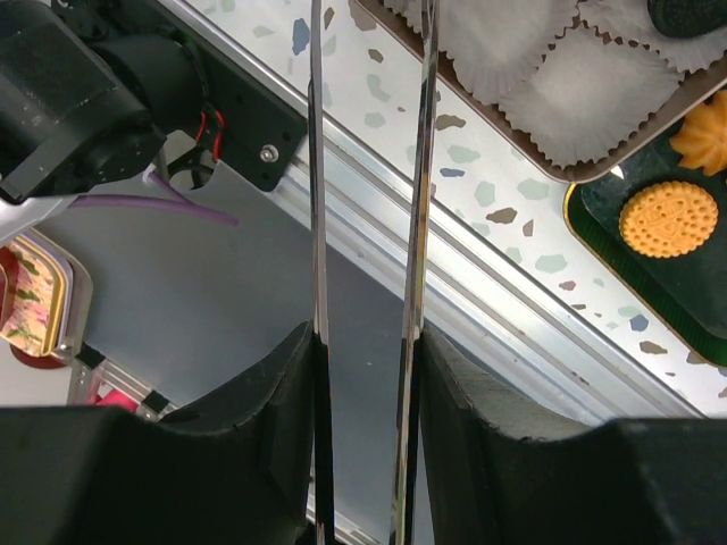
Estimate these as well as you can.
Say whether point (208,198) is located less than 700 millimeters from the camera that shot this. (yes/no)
Yes.
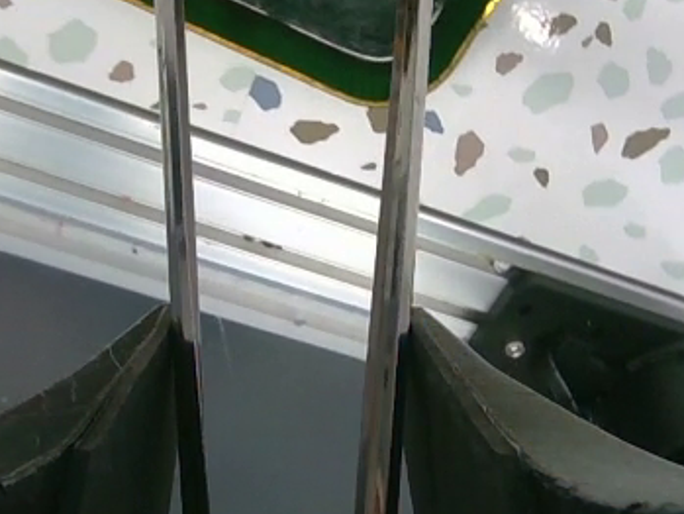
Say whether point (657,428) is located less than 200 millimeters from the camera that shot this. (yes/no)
No.
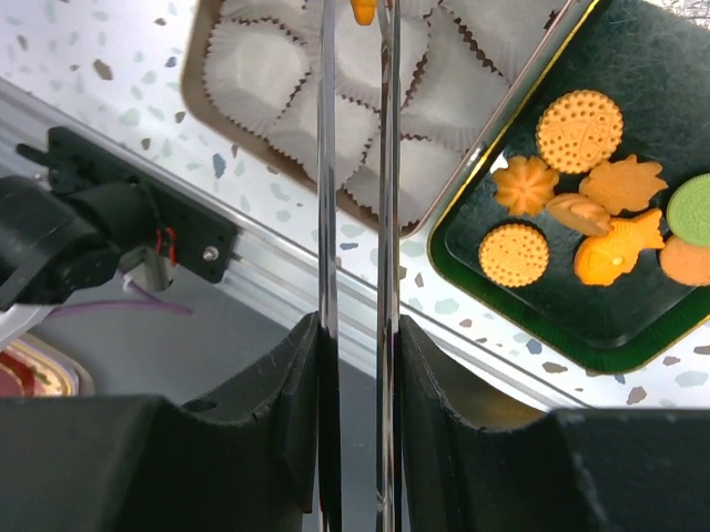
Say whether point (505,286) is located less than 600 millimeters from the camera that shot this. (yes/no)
Yes.
